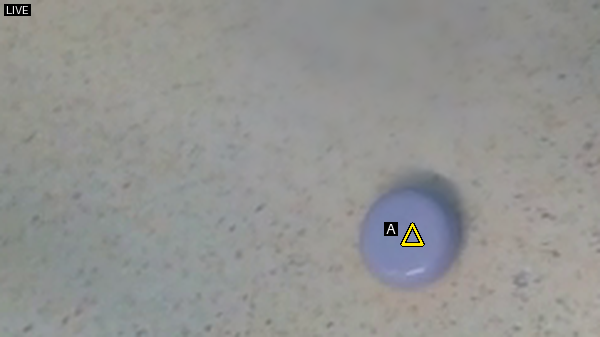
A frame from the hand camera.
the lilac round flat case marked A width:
0.049 m.
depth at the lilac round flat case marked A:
0.463 m.
